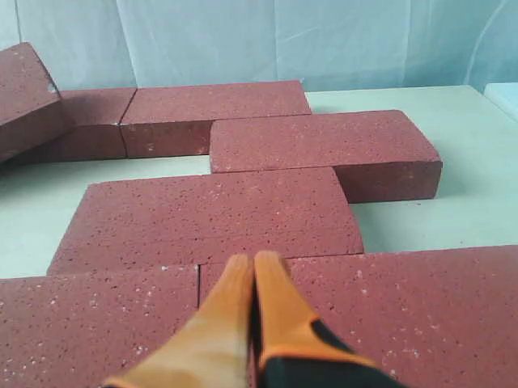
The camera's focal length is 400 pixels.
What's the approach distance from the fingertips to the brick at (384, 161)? About 27.9 centimetres
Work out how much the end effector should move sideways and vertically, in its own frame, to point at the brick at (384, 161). Right: 13.1 centimetres, down: 5.4 centimetres
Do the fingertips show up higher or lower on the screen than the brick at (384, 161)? Lower
